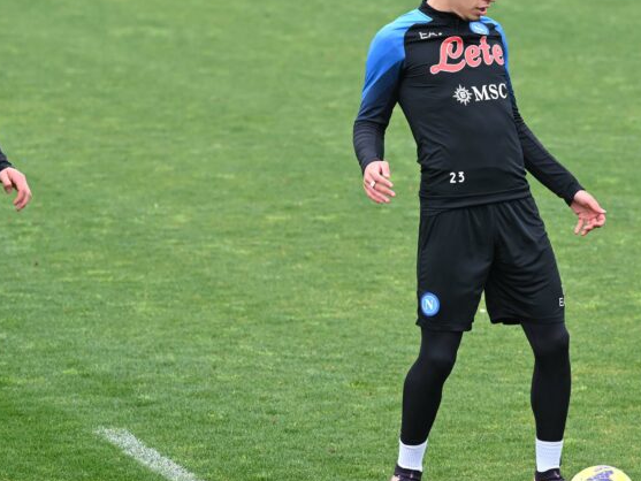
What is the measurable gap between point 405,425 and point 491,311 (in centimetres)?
58

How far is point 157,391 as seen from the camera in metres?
18.9

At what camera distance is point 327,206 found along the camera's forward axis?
26.8m

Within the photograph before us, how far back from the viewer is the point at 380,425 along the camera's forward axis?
704 inches

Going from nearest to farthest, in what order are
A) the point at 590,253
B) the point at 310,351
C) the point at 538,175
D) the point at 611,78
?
the point at 538,175, the point at 310,351, the point at 590,253, the point at 611,78

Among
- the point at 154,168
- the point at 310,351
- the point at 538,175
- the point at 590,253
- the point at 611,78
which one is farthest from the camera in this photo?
the point at 611,78

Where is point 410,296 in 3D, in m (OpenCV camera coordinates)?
(0.53, 0.33, 22.48)

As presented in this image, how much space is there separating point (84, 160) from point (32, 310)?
24.3ft

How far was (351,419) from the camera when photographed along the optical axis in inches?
710

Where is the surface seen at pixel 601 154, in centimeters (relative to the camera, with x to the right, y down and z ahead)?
(220, -67, 2958)

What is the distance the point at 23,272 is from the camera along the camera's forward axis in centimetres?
2348

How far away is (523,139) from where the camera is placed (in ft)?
51.5

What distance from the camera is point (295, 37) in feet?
125

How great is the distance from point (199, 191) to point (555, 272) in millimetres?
12250

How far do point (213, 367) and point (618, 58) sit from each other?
57.6ft

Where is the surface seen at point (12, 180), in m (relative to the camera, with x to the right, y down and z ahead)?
(-1.29, -0.25, 15.81)

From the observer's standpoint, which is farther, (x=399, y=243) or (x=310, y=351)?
(x=399, y=243)

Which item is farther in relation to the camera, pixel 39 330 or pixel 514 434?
pixel 39 330

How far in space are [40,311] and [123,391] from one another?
3.07 meters

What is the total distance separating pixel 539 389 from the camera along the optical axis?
1553 cm

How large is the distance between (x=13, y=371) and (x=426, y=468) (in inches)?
144

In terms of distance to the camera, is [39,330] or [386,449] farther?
[39,330]

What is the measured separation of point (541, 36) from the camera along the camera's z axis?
127ft
